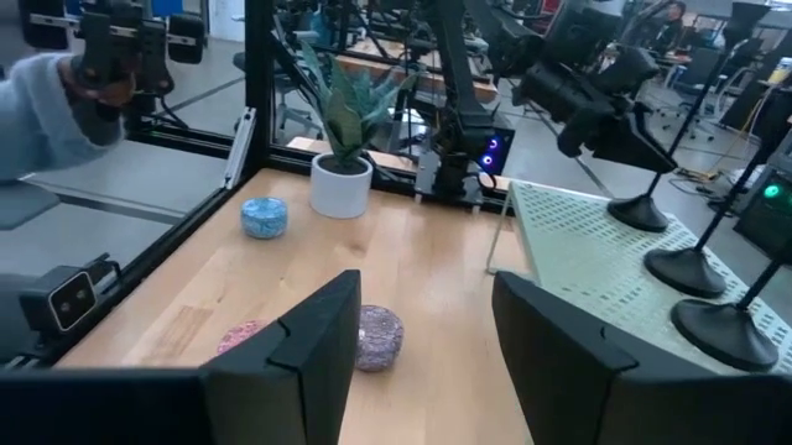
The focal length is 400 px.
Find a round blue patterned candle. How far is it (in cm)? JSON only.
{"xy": [265, 218], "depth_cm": 53.3}
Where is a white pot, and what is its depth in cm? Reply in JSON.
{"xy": [339, 190], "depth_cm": 60.9}
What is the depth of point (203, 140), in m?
0.770
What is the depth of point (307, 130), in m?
3.238
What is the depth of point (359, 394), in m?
0.369
